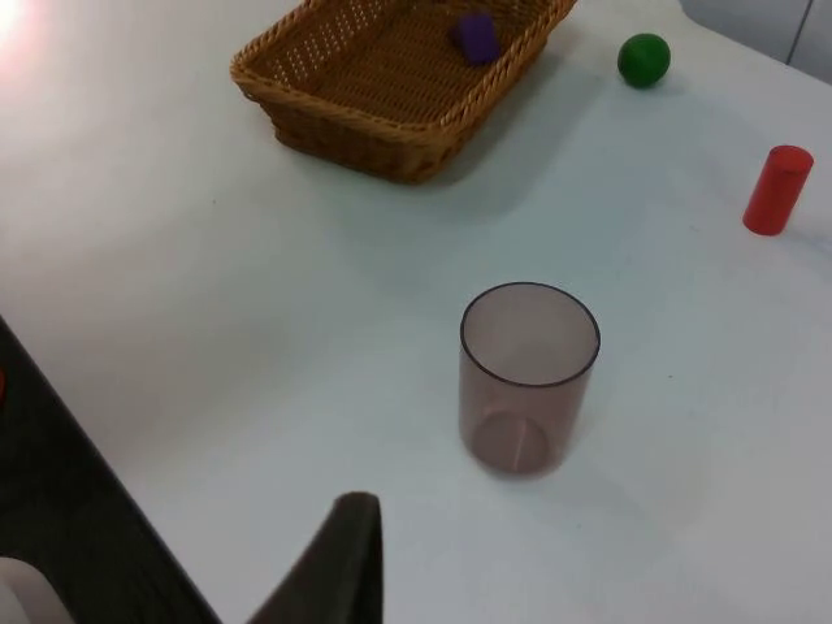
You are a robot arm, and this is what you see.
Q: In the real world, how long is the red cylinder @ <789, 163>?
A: 6.5 centimetres
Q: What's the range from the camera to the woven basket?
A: 70.2 centimetres
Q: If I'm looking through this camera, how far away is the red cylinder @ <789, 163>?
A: 54.1 centimetres
